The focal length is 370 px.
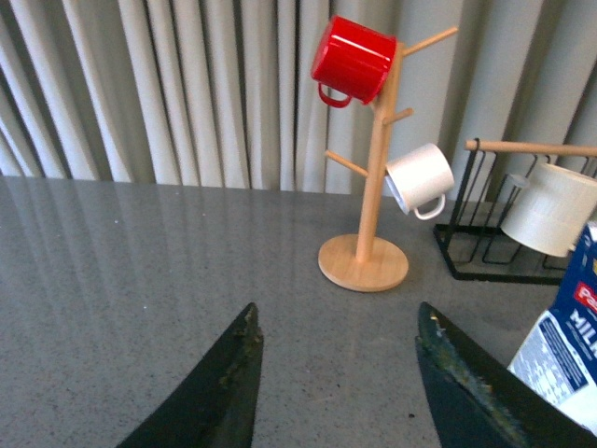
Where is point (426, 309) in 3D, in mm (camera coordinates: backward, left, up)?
(-90, -31, -19)

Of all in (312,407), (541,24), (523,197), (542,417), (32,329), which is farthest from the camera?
(541,24)

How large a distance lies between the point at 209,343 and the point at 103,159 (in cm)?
54.1

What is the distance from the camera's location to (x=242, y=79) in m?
0.647

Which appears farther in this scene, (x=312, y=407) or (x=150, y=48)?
(x=150, y=48)

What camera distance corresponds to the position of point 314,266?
0.543 metres

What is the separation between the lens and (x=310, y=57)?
0.599 meters

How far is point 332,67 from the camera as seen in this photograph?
37.6cm

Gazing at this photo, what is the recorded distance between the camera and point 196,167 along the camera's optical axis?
2.434ft

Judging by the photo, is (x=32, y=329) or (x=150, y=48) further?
(x=150, y=48)

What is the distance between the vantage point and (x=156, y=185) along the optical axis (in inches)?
30.73

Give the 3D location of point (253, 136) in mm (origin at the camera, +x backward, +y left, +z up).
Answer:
(-689, 83, 172)

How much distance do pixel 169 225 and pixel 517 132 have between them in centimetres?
63.6

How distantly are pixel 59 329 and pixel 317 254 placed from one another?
1.139 ft

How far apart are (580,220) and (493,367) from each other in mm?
485

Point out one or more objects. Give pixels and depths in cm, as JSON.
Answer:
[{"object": "wooden mug tree", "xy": [374, 166], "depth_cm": 44.8}, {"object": "red mug", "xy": [353, 61], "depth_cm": 36.8}, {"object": "small white mug", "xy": [419, 178], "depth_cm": 45.1}]

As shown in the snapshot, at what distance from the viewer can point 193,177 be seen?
0.748m

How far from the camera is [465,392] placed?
0.236 feet
